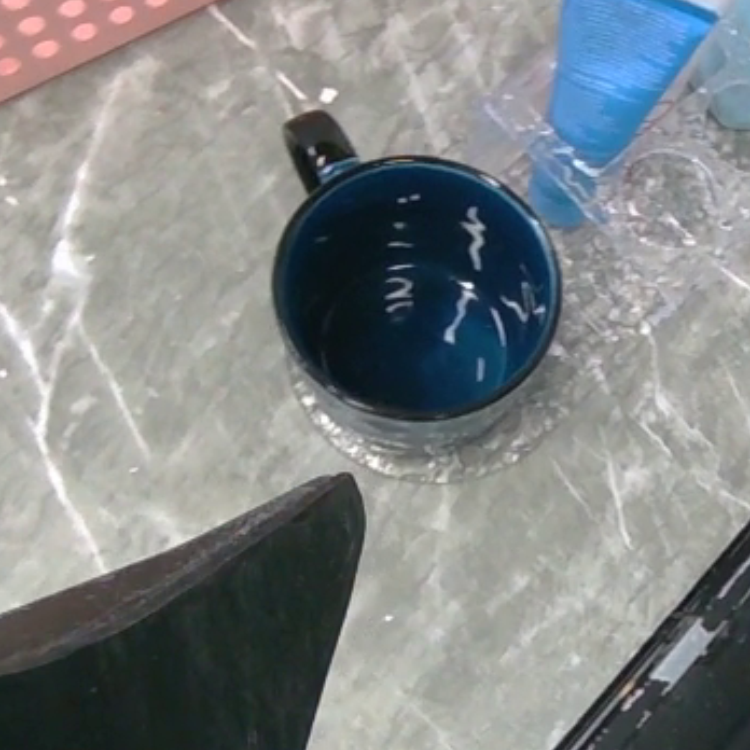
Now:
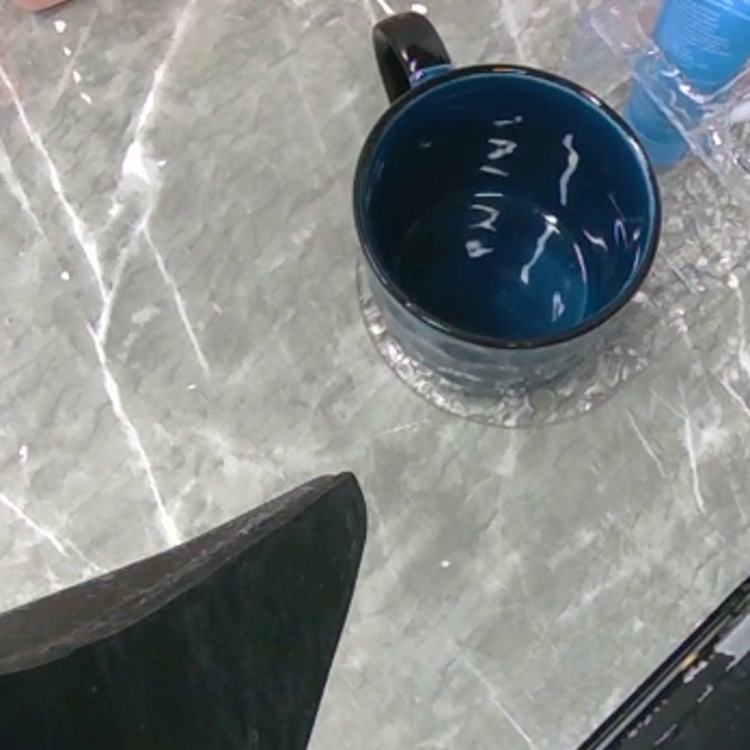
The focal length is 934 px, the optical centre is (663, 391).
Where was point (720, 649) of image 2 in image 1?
[655, 676]
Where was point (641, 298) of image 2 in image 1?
[558, 351]
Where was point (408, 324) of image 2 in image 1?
[332, 401]
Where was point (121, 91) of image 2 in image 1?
[46, 192]
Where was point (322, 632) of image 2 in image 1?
on the gripper
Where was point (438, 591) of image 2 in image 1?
[384, 644]
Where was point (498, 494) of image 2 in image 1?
[435, 548]
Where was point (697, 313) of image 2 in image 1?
[613, 361]
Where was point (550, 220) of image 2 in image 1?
[466, 286]
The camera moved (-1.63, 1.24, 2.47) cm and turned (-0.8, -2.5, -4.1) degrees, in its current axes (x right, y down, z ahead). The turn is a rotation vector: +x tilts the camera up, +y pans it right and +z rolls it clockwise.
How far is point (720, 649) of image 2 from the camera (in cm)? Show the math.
In image 1: (655, 676)
Lens distortion: small
With the camera's turn undone = (655, 676) rotated by (0.8, 2.5, 4.1) degrees = (676, 662)
Disparity in x = 676 - 720 = -44 px
Pixels from centre = 676 - 663 = 13 px
Depth = (focal length × move right - pixels from centre × move ahead) / disparity = (934 × (-1.63) - 13 × 2.47) / (-44) = (-1522.42 - 32.11) / (-44) = -1554.53 / (-44) = 35.3 cm
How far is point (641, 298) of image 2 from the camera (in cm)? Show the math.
In image 1: (558, 351)
Lens distortion: small
With the camera's turn undone = (558, 351) rotated by (0.8, 2.5, 4.1) degrees = (603, 332)
Disparity in x = 603 - 641 = -38 px
Pixels from centre = 603 - 663 = -60 px
Depth = (focal length × move right - pixels from centre × move ahead) / disparity = (934 × (-1.63) - (-60) × 2.47) / (-38) = (-1522.42 - (-148.2)) / (-38) = -1374.22 / (-38) = 36.2 cm
